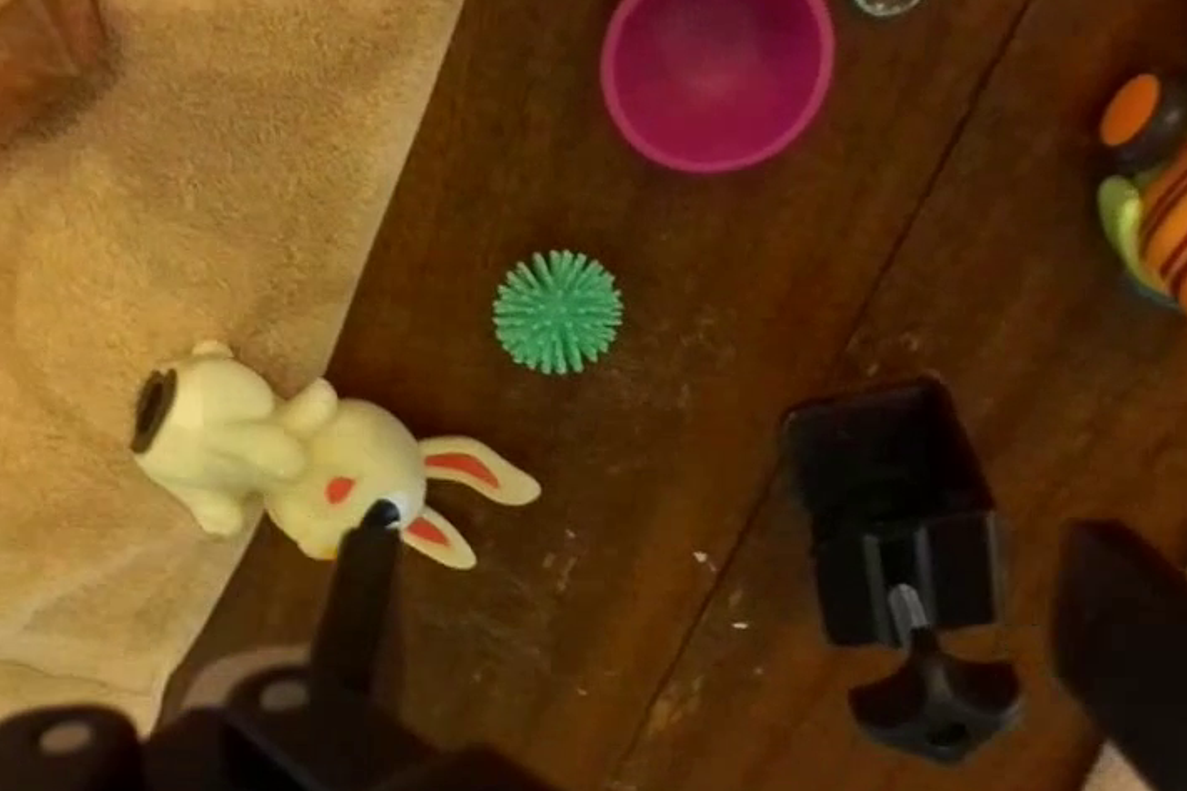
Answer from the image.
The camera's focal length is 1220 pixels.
I need the actual distance from the orange towel seen at column 229, row 179 to the purple bowl seen at column 720, row 54, not the on-screen one. Measure in millimetres. Answer: 150
What's the minimum gripper opening that fits around the green spiky ball (millimetres)? Answer: 40
